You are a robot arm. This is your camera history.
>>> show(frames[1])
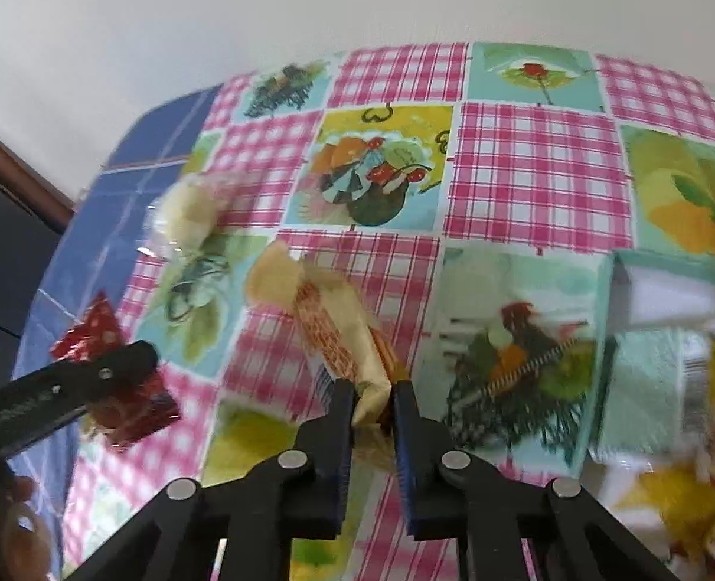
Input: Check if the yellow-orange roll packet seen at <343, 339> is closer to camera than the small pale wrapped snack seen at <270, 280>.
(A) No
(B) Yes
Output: B
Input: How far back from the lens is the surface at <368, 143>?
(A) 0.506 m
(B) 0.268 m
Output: B
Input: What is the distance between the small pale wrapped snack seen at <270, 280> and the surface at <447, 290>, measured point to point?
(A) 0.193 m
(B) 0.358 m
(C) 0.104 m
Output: C
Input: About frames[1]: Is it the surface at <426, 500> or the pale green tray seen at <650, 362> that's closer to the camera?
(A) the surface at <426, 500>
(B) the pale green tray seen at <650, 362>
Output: A
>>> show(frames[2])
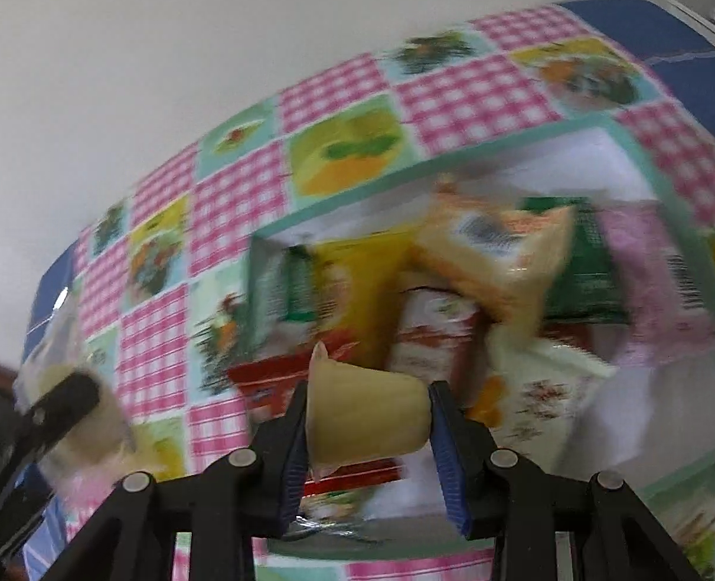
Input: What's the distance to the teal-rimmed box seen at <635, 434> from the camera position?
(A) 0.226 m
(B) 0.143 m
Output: B
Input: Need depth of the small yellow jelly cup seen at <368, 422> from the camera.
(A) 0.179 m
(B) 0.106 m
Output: B
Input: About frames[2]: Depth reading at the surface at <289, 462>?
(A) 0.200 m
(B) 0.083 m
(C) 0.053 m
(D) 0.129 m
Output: B
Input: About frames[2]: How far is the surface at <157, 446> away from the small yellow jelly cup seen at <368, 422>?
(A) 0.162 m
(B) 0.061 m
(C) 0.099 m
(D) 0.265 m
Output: D
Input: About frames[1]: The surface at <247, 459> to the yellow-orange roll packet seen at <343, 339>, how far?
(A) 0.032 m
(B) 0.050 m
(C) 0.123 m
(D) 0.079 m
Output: C
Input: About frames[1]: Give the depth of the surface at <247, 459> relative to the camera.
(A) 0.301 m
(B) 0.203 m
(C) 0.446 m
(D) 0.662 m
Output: B
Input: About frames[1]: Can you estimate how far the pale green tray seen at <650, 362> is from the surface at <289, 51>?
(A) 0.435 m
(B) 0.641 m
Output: A
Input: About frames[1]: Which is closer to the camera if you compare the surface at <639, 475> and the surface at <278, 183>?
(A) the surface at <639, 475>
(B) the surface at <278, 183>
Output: A
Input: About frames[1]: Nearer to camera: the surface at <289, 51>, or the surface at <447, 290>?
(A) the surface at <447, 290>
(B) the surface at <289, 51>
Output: A
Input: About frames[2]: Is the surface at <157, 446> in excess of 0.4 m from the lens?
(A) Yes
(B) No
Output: B
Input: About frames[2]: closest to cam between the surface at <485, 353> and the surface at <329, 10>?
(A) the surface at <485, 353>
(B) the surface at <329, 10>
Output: A
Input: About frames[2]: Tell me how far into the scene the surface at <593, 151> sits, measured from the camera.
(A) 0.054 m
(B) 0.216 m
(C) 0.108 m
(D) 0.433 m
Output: B
